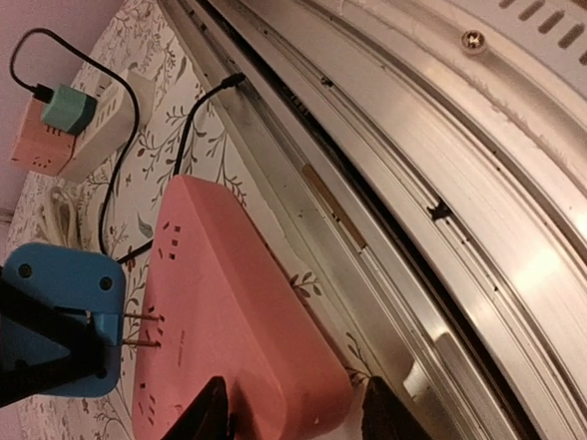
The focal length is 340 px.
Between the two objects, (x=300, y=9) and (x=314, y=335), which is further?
(x=300, y=9)

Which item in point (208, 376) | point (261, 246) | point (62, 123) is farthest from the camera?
point (62, 123)

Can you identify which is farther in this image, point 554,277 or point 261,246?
point 261,246

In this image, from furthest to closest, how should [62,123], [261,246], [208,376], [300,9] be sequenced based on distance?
[62,123] → [300,9] → [261,246] → [208,376]

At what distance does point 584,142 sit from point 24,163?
0.421 metres

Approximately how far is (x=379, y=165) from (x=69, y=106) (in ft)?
0.911

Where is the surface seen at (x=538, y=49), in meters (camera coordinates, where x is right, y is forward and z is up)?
(0.098, 0.100, 0.069)

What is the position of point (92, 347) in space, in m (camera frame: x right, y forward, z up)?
(-0.082, 0.116, -0.052)

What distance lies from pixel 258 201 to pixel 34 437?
579mm

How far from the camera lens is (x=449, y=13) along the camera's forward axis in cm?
12.6

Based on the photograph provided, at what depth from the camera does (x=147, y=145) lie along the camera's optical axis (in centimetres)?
25.2

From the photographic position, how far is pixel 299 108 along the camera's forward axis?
0.197 meters

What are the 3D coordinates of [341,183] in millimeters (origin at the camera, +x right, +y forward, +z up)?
(23, 162, 18)

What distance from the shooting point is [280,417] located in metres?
0.083

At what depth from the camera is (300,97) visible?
167mm

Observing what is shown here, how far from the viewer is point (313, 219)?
16.5 cm

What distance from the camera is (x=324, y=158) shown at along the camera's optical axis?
171 mm

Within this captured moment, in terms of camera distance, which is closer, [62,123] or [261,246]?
[261,246]

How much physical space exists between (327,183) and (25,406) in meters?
0.636

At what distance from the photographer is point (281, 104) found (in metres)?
0.199

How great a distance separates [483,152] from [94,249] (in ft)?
1.009

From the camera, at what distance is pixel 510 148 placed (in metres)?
0.105

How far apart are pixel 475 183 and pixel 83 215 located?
0.349m
